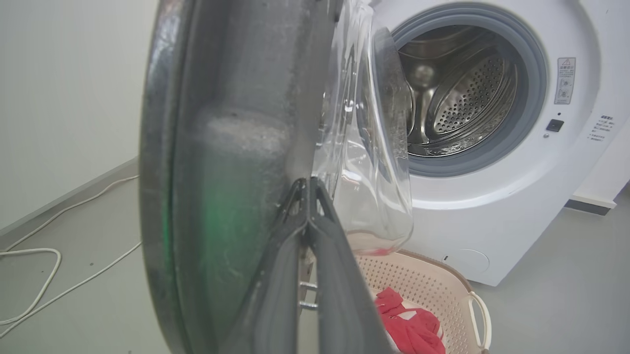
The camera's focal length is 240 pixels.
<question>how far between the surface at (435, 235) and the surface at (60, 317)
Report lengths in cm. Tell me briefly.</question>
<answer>approx 93.2 centimeters</answer>
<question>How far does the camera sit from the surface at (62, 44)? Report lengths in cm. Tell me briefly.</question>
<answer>Roughly 62.6 centimeters.</answer>
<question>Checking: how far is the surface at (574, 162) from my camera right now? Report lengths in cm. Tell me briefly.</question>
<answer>Its depth is about 44.2 centimeters.</answer>
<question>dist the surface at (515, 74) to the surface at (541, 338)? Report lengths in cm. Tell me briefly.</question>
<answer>About 64.9 centimeters, straight-line.</answer>
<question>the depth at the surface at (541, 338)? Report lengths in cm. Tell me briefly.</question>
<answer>I'd say 56.6 centimeters.</answer>
